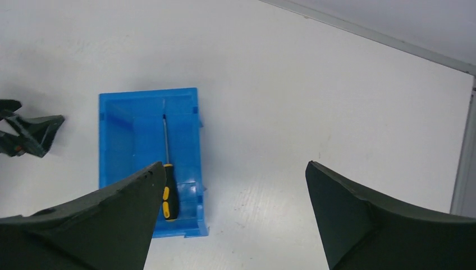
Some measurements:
Looking at this frame, how far are the fingertips from the bin seen at (106, 145), in inches? Digits only.
Answer: 11.4
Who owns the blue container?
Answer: The photo can't show who owns it.
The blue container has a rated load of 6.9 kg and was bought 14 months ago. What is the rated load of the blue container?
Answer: 6.9 kg
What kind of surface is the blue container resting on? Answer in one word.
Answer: Table
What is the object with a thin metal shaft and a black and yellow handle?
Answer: A screwdriver
